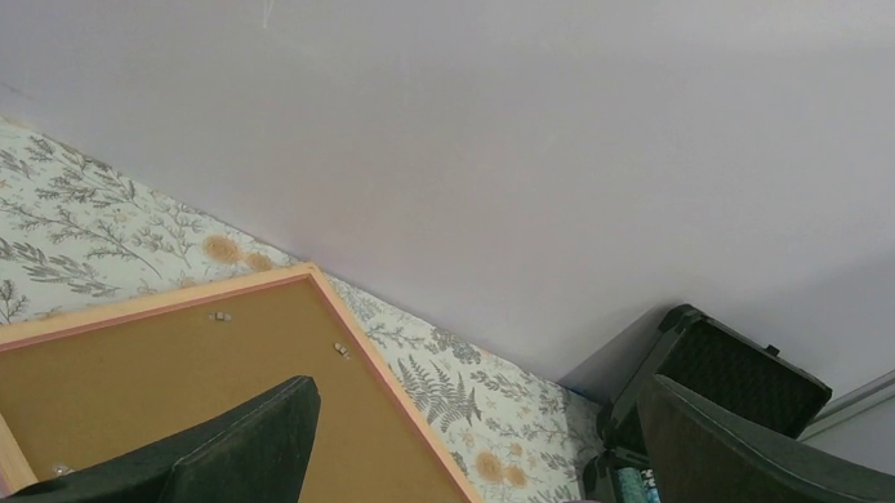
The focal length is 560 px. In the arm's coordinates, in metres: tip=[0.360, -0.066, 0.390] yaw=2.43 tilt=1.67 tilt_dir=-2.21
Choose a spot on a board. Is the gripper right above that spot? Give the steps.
Board: at (81, 383)
Where the gripper would land: below the image
Gap right in the image ≈ -0.124 m
Gap up in the image ≈ 0.178 m
Image right, in the arm's axes = (cos(yaw), sin(yaw)) = (cos(2.43), sin(2.43)) = (-0.757, 0.653)
Image up, in the arm's axes = (-sin(yaw), cos(yaw)) = (-0.653, -0.757)
Move = gap right × image right + gap up × image up = -0.124 × (-0.757, 0.653) + 0.178 × (-0.653, -0.757) = (-0.022, -0.216) m
Goal = tip + move = (0.360, -0.066) + (-0.022, -0.216) = (0.338, -0.282) m
Distance to move = √((-0.022)² + (-0.216)²) = 0.217 m
Lined up (within 0.02 m)? 0.217 ≥ 0.02, so no
